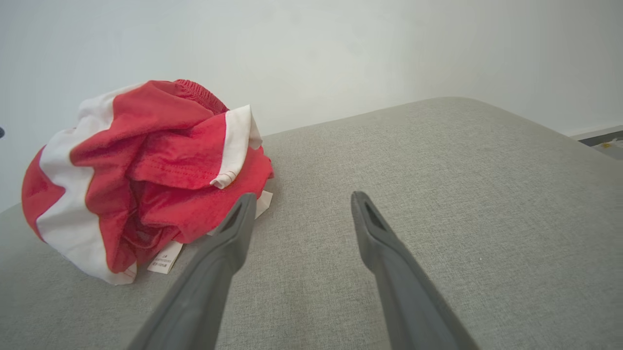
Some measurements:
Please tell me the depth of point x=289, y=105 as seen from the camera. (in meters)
0.598 meters
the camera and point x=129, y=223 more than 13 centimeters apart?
Yes
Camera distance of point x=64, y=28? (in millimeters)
470 millimeters
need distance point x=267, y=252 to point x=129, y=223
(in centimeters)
12.7 centimeters
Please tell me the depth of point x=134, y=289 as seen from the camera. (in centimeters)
21.1 centimeters
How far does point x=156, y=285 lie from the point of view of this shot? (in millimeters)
211 millimeters
